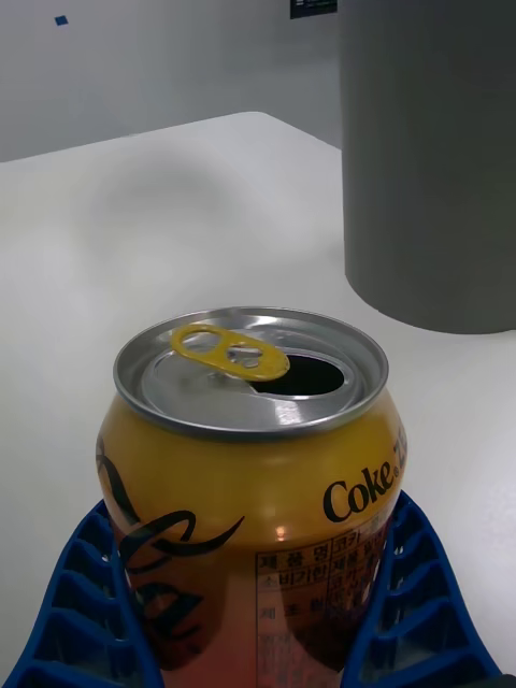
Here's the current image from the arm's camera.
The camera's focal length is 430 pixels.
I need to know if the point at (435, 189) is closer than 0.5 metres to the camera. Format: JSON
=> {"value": true}
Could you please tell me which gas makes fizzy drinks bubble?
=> Carbon dioxide.
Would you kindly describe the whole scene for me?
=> A drink can with a yellow upper part and a yellow pull tab sits between two blue ribbed gripper fingers. Behind it is a white surface, with a large dark gray cylindrical object on the right. A plain grayish wall is in the background.
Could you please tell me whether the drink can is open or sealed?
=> It is open.
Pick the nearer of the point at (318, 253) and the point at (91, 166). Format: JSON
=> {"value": "point at (318, 253)"}
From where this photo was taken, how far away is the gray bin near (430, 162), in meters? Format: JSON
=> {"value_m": 0.227}
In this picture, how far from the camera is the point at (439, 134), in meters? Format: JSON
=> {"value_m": 0.215}
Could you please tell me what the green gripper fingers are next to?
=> The gripper fingers are actually blue, and they are on either side of a drink can.
